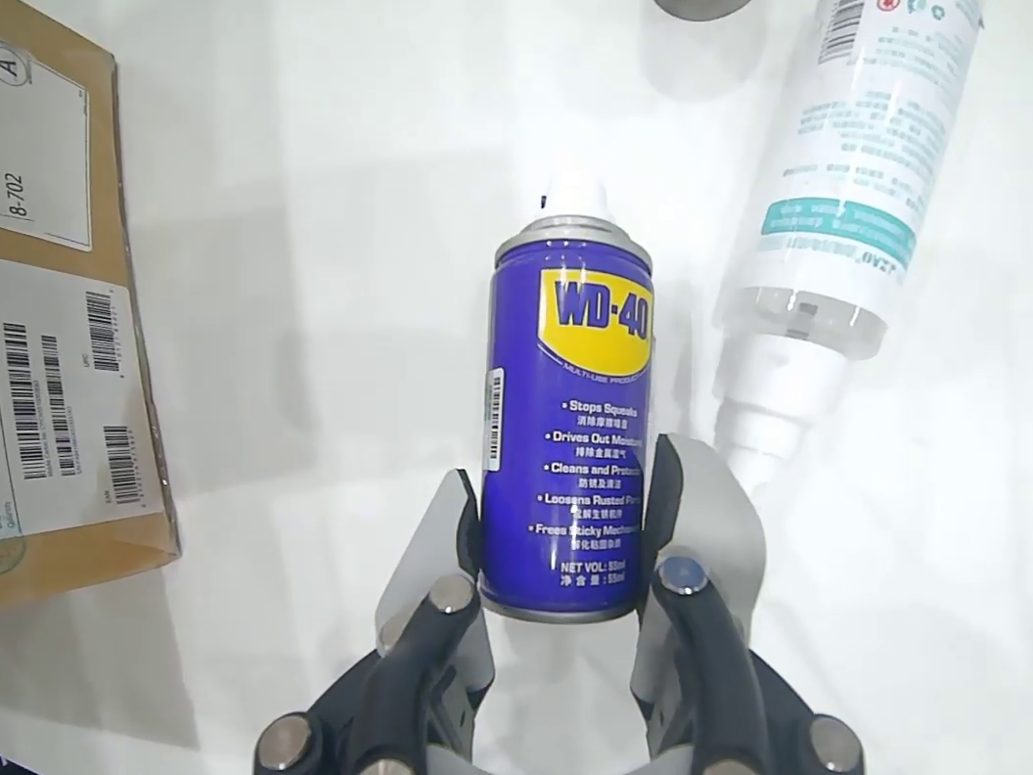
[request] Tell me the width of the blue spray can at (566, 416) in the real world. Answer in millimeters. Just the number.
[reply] 39
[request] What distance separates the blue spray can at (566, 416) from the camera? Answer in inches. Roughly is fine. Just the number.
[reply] 4
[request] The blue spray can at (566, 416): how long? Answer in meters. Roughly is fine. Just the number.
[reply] 0.09
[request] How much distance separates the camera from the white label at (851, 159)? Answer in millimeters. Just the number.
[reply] 102
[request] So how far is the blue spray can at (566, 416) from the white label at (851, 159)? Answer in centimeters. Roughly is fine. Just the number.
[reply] 9
